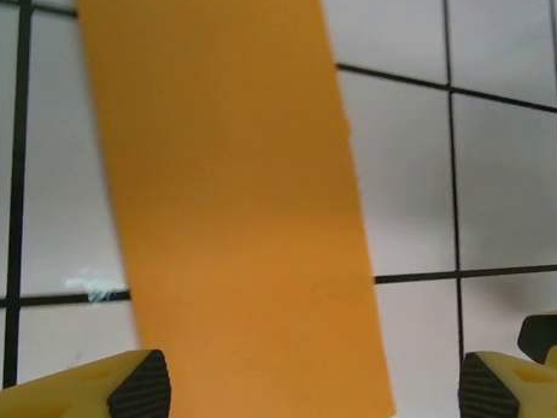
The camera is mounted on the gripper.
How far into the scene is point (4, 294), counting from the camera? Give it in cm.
15.7 cm
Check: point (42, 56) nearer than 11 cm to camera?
no
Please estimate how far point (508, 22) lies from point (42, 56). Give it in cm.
25.6 cm
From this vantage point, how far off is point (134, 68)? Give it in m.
0.180 m
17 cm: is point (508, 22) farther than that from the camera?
yes
